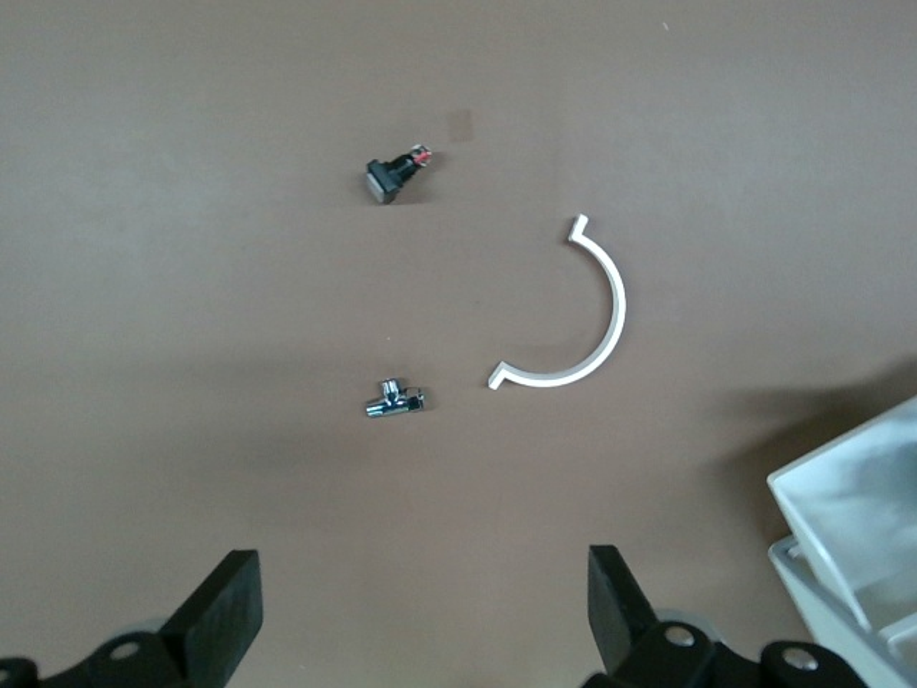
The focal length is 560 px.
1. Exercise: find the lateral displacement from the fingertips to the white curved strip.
Right by 53 mm.
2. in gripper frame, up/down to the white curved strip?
Up by 4 mm.
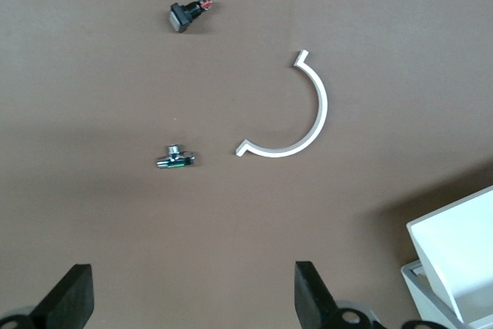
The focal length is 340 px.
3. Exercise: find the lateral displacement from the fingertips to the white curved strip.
Right by 57 mm.
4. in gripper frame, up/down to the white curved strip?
Up by 19 mm.
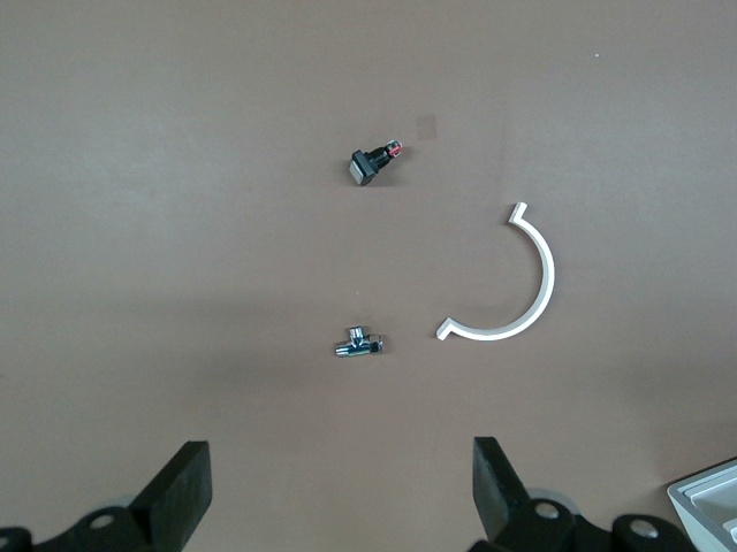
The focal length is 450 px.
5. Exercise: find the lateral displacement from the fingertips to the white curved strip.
Right by 196 mm.
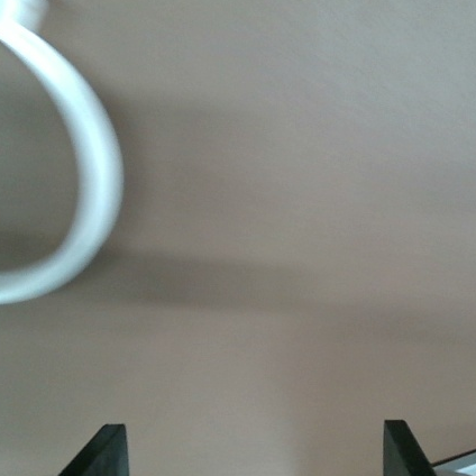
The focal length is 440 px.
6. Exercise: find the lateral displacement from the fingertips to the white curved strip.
Left by 119 mm.
